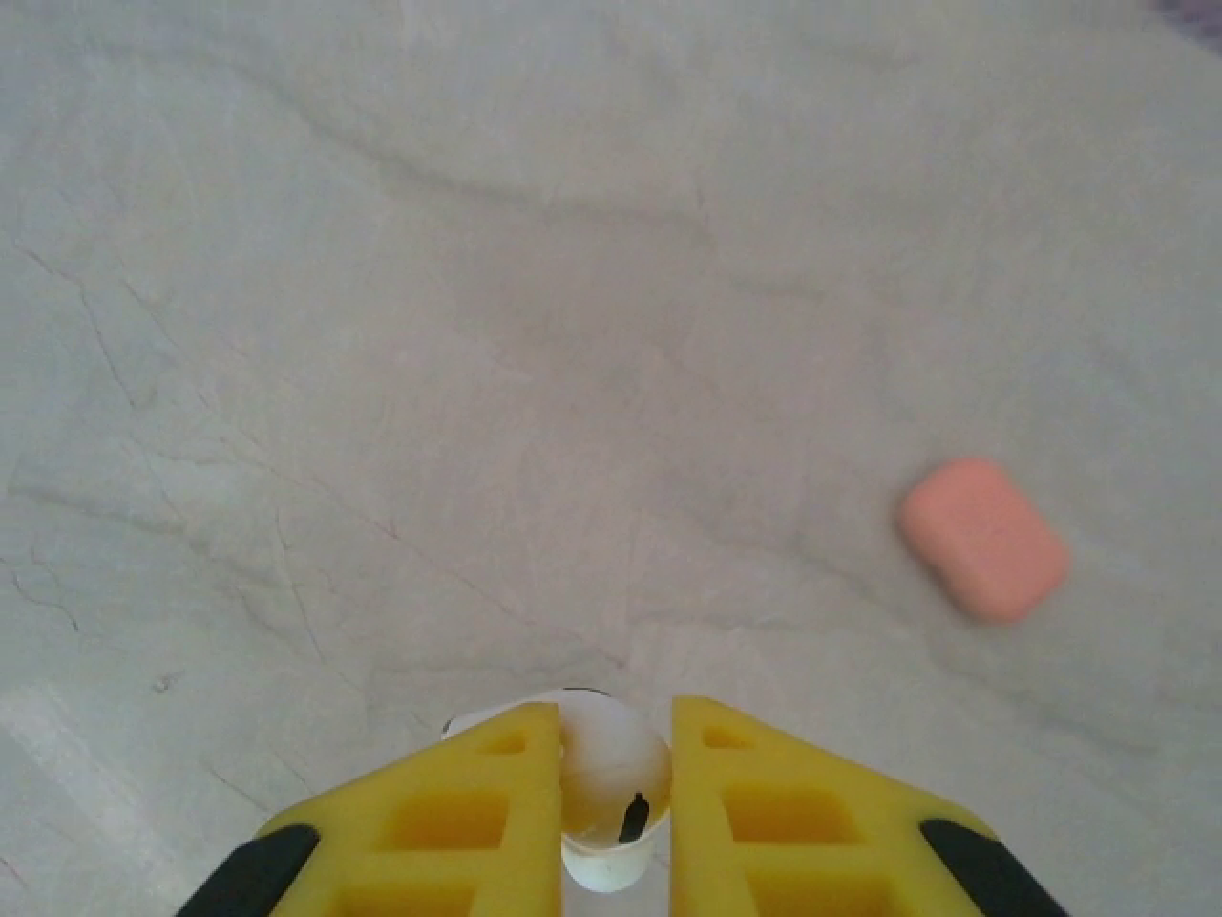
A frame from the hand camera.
Measure the width of the closed salmon-pink case from the image. (Unit: centimetres) Round it.
6 cm
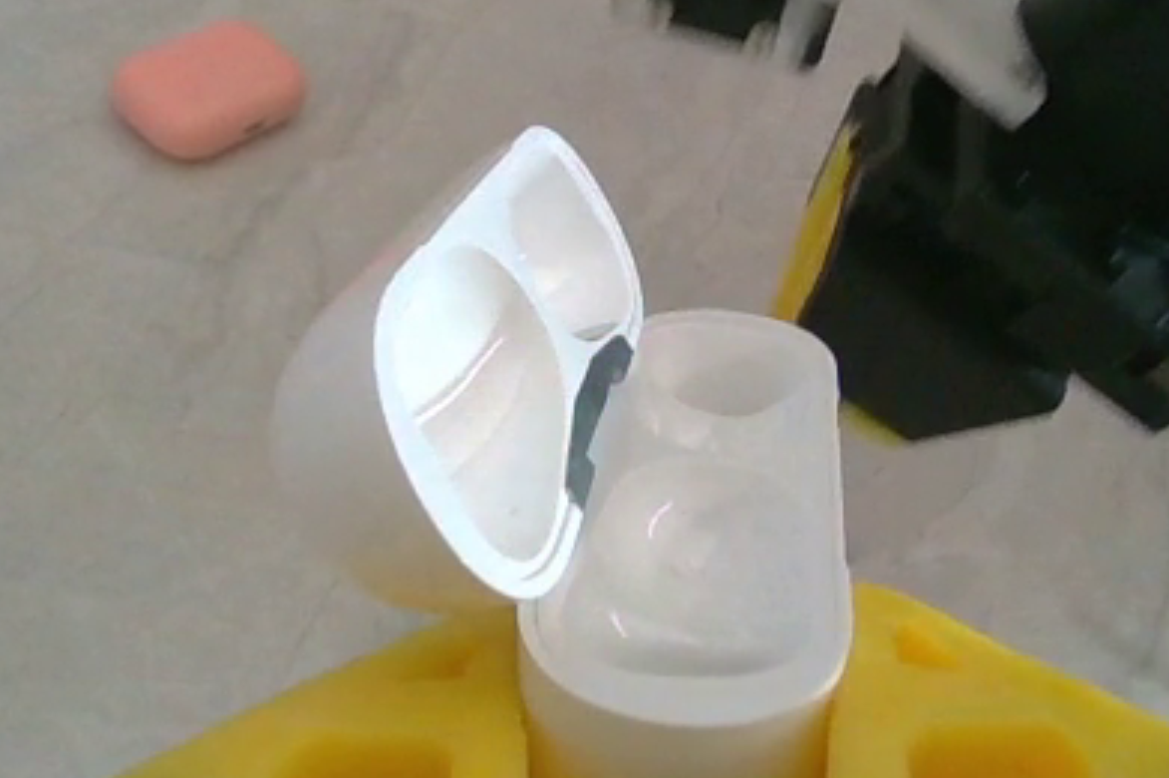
Measure the width of the pink case near 204,88 from the image. (Unit: centimetres) Round it.
6 cm
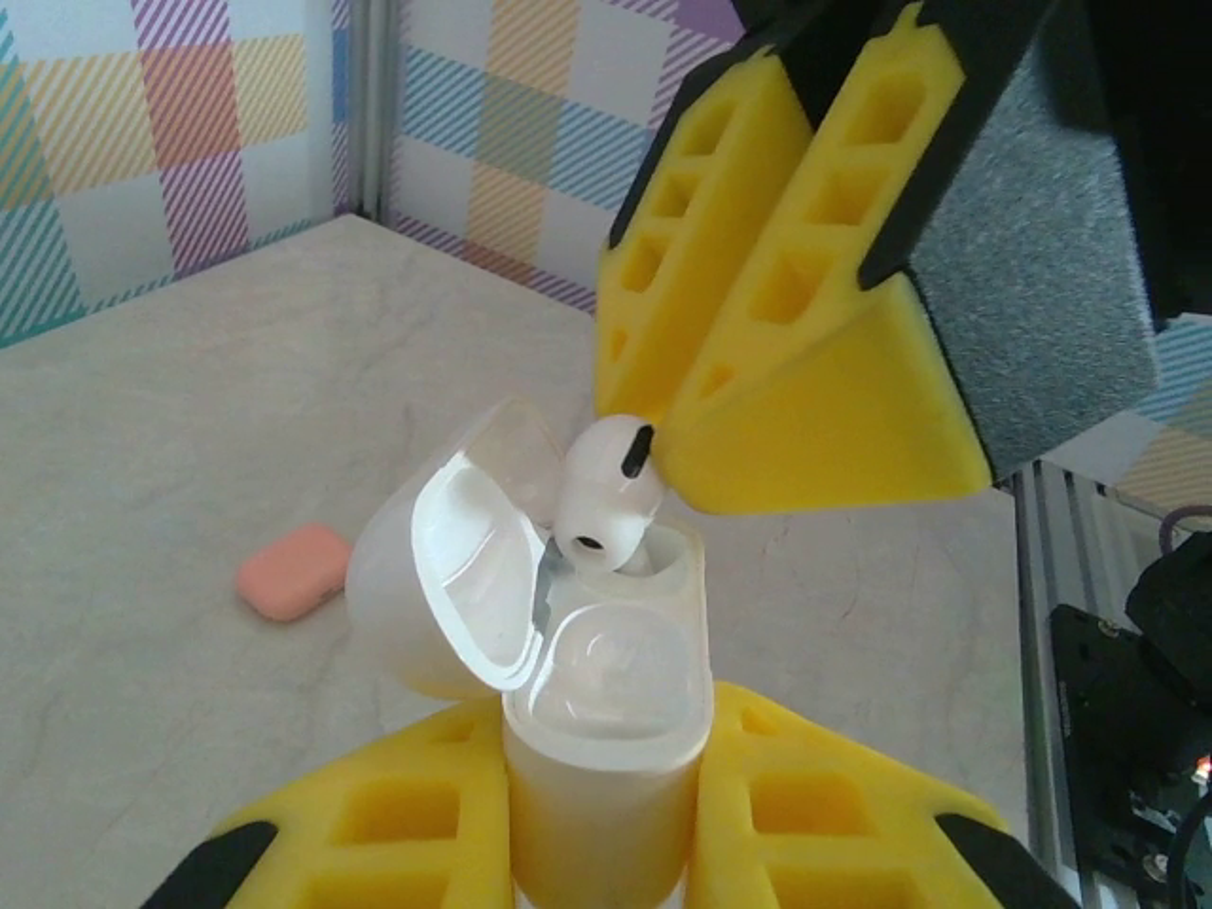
Measure the width of the salmon-pink pebble-shaped case near 294,572 from the image. (Unit: centimetres) Round it.
6 cm
